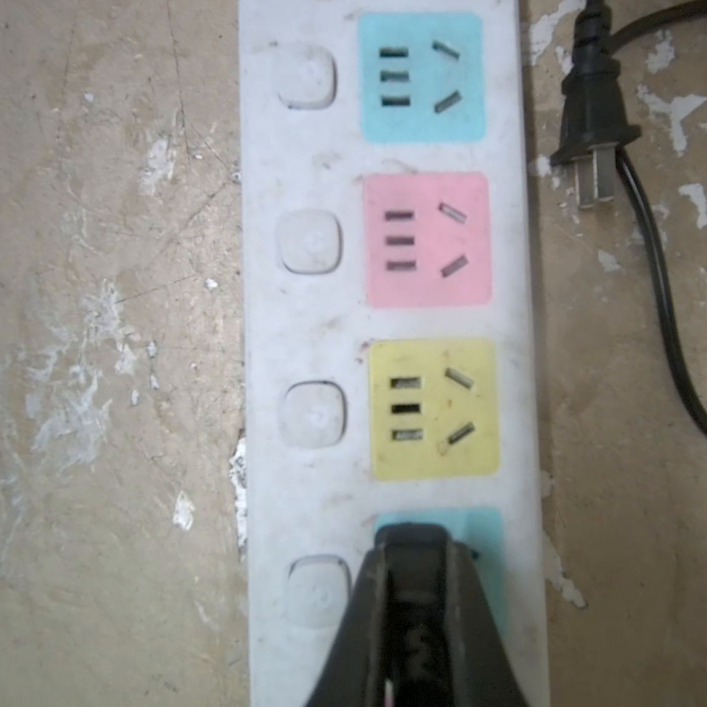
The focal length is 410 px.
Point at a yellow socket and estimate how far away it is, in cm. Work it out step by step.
Pixel: (433, 410)
Edges: (369, 411), (498, 405)
Apparent span = √((498 - 369)² + (411 - 405)²) = 129 px
Actual span ≈ 3.4 cm
Distance = focal length × actual span / apparent span = 410 × 3.4 / 129 = 10.8 cm
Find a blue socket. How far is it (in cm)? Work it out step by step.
Pixel: (420, 78)
Edges: (420, 13), (423, 142)
Apparent span = √((423 - 420)² + (142 - 13)²) = 129 px
Actual span ≈ 3.7 cm
Distance = focal length × actual span / apparent span = 410 × 3.7 / 129 = 11.8 cm
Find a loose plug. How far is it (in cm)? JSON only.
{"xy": [592, 130], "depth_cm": 12.1}
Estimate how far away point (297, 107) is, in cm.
11.5
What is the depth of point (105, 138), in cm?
13.7
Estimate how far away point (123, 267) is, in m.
0.14
